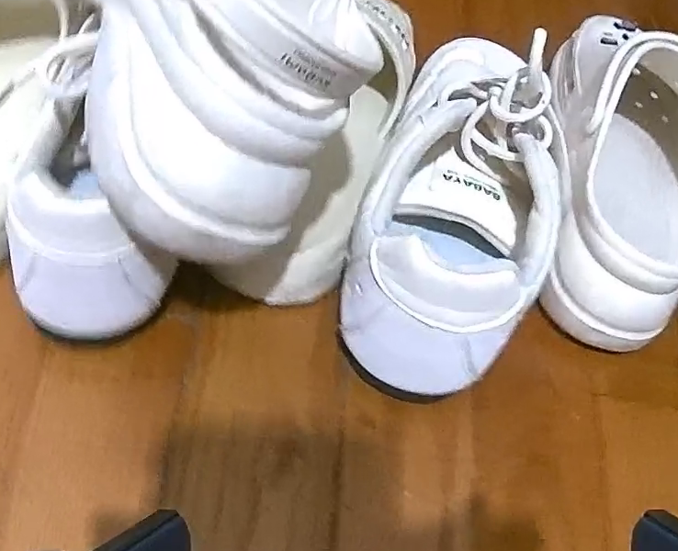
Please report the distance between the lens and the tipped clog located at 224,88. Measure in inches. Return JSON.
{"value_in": 8.0}
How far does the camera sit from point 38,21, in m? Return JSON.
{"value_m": 0.350}
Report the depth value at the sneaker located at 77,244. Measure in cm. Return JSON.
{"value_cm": 24.7}
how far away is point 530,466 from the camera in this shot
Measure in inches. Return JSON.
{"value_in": 11.9}
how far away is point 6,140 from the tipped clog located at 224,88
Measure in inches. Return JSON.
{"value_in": 6.3}
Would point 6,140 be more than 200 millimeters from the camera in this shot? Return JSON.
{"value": true}
